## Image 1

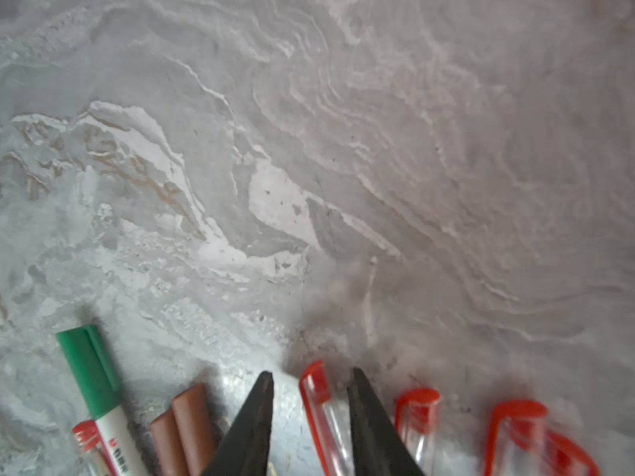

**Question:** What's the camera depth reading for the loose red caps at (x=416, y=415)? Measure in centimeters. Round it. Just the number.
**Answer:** 9

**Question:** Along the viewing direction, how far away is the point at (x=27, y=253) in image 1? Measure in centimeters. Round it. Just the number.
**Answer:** 14

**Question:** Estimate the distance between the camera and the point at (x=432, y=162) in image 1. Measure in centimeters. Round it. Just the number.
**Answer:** 9

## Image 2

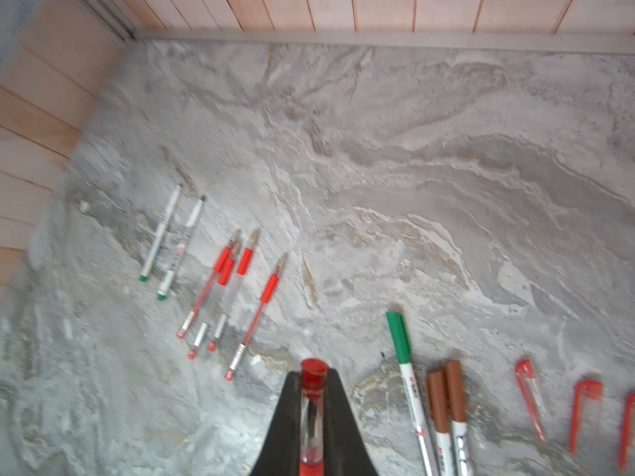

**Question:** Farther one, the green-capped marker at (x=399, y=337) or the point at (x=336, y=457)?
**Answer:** green-capped marker at (x=399, y=337)

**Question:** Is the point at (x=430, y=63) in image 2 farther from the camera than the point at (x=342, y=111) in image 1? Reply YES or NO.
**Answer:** YES

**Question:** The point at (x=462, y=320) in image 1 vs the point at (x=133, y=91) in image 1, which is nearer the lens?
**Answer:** point at (x=462, y=320) in image 1

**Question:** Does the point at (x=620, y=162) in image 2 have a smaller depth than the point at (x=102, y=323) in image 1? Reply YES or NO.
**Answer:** NO

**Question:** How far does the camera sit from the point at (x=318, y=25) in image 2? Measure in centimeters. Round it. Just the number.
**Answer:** 38

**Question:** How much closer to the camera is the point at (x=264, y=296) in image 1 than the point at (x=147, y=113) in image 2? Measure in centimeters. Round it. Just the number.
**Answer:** 32

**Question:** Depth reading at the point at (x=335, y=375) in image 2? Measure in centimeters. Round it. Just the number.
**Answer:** 9

